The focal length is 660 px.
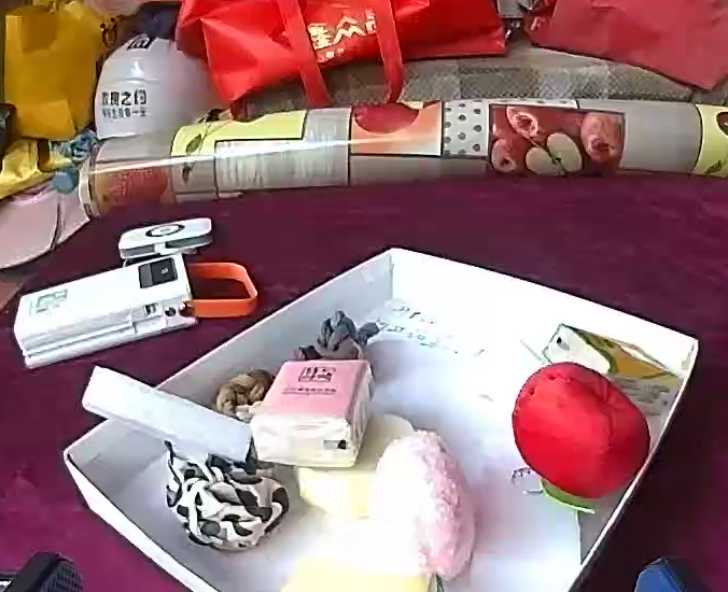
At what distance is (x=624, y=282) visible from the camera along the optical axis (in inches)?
20.88

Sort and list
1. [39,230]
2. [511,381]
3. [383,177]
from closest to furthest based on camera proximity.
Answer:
[511,381]
[383,177]
[39,230]

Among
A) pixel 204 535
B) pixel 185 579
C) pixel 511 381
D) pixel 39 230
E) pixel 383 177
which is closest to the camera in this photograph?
pixel 185 579

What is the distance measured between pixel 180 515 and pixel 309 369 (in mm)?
105

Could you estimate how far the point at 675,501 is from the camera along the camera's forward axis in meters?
0.32

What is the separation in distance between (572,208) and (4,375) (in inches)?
22.14

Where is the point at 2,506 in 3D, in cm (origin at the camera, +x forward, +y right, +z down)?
(34.0, -21.7, 12.0)

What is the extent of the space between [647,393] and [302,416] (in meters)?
0.20

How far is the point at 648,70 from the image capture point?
2.544 feet

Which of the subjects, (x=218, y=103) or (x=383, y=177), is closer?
(x=383, y=177)

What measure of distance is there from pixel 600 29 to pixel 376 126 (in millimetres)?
335

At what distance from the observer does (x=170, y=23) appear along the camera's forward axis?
89.2cm

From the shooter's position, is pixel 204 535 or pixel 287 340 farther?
pixel 287 340

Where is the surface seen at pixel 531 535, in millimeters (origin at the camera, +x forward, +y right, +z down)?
(303, 83, 116)

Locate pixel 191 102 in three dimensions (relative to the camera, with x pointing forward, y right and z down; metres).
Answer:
(0.914, -0.247, -0.285)

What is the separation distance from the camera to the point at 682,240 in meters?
0.60

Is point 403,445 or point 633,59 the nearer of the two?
point 403,445

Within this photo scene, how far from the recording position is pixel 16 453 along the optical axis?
0.38 meters

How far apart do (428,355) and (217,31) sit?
0.57 m

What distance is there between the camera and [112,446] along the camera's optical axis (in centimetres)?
35.2

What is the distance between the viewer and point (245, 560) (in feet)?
0.99

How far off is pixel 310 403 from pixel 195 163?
0.51 m

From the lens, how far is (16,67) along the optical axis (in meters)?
0.85
